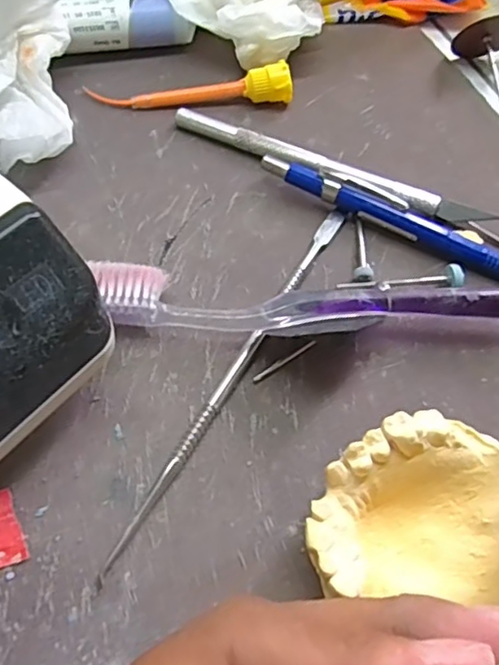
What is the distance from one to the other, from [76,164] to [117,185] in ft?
0.066

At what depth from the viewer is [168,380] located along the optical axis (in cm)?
20.5

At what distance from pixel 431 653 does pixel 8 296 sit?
11.5 cm

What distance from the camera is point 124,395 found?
0.659 feet

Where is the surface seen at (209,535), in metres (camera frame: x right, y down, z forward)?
(-0.011, 0.058, 0.184)

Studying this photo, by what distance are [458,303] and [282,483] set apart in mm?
84

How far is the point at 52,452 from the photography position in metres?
0.191

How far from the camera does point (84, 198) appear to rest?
23.7 centimetres

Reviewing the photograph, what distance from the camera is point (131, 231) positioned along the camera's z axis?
0.758 feet

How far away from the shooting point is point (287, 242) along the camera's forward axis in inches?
9.20

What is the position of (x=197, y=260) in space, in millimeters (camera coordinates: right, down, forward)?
(-19, -27, 227)

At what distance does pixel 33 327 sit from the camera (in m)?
0.152

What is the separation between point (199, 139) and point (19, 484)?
0.499 ft

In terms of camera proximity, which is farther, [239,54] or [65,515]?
[239,54]

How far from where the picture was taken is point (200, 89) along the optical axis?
0.857 feet

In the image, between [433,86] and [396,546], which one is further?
[433,86]

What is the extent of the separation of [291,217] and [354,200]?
0.084 feet

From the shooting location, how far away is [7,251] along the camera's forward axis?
0.146 m

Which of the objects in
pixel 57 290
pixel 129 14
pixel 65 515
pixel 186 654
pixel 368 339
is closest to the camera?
pixel 186 654

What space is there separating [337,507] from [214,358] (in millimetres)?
64

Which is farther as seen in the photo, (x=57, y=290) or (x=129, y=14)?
(x=129, y=14)

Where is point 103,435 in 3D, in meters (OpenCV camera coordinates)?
(-0.045, 0.032, 0.194)

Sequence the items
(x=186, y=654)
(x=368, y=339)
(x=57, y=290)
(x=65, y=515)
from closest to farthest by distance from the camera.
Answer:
1. (x=186, y=654)
2. (x=57, y=290)
3. (x=65, y=515)
4. (x=368, y=339)
